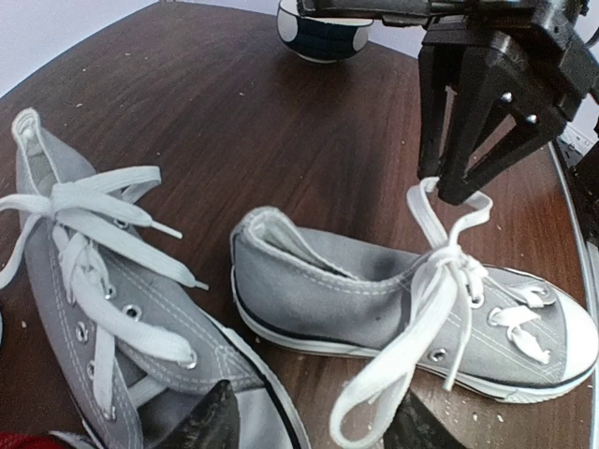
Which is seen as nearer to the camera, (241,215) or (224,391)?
(224,391)

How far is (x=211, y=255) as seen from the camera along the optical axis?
0.186 metres

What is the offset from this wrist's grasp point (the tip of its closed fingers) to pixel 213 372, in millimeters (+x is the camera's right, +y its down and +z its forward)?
(-37, 1, 17)

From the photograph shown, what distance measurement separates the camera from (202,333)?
0.122m

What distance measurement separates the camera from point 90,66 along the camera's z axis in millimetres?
287

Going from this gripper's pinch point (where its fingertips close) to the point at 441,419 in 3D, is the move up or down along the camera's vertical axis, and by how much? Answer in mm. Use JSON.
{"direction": "down", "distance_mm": 55}

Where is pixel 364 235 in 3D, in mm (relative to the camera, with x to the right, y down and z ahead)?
(39, 1, 213)

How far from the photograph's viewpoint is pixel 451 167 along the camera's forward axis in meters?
0.138

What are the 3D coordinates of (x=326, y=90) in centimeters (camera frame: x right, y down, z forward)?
(2.0, -15.1, 30.7)

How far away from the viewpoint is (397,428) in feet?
0.277

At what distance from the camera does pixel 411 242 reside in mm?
216

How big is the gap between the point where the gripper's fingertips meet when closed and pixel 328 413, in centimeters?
6.8

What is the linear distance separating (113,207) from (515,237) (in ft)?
0.970

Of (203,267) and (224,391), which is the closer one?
(224,391)

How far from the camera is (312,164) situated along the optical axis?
0.793ft

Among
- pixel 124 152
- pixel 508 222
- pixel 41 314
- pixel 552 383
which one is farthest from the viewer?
pixel 508 222

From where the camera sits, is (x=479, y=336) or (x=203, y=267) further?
(x=203, y=267)

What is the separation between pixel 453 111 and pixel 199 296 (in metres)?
0.165

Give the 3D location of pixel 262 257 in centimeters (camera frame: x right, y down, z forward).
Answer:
(-1.7, 0.9, 11.9)

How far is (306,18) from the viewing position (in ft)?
0.898

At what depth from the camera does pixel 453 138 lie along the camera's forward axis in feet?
0.430

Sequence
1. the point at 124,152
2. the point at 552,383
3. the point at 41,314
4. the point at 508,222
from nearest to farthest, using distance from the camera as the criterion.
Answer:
the point at 41,314
the point at 552,383
the point at 124,152
the point at 508,222

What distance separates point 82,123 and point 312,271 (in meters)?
0.269

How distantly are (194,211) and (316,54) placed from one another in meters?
0.233

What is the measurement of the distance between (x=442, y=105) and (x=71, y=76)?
39.8 cm

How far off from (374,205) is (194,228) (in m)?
0.129

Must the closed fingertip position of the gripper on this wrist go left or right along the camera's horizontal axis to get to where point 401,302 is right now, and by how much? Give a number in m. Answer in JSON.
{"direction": "right", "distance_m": 0.038}
